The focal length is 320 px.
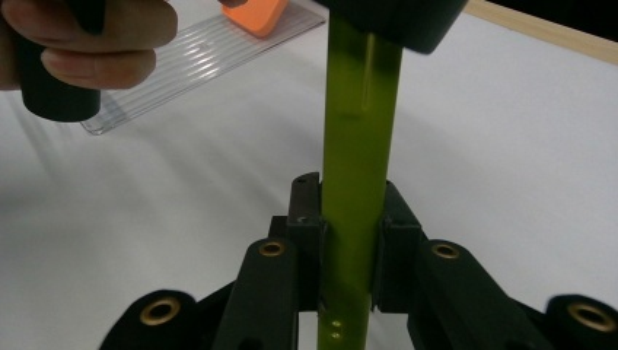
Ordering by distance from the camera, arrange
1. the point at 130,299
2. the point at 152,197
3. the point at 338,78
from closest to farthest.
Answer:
the point at 338,78
the point at 130,299
the point at 152,197

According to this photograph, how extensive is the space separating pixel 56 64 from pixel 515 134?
26.6cm

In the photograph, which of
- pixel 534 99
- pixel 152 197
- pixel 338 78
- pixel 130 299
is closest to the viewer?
pixel 338 78

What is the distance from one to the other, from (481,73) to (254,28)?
21.4cm

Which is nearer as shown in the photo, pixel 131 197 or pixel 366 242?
pixel 366 242

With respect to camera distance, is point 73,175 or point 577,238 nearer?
point 577,238

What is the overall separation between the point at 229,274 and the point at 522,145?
21.3 centimetres

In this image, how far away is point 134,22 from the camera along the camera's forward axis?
11.3cm

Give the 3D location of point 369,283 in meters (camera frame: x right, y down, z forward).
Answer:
(0.016, 0.029, 0.083)

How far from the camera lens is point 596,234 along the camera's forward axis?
0.585 feet

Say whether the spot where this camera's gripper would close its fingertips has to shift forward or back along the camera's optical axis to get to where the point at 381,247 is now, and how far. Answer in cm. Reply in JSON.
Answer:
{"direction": "back", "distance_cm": 3.7}

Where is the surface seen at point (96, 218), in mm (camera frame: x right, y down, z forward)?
(-131, 27, 194)

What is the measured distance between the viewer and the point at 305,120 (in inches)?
9.56

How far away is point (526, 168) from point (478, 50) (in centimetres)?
14.5

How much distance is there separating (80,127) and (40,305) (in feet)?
0.452

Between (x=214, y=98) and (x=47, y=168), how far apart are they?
0.419 ft

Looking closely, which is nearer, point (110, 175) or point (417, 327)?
point (417, 327)

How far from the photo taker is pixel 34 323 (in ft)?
0.519

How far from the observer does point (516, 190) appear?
0.650 feet

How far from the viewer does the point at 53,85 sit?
12.4 centimetres

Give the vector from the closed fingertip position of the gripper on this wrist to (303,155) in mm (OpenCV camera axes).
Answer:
(-12, -20, 108)

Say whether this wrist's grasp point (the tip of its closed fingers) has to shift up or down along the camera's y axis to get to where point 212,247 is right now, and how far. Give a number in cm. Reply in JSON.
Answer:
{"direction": "down", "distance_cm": 3.5}

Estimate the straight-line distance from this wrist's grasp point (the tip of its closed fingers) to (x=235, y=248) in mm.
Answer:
91

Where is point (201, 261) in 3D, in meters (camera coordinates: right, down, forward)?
(-0.059, 0.048, 0.175)

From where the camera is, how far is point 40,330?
0.513 ft

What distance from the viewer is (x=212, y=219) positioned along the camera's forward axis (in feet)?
0.628

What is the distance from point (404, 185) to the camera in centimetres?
20.3
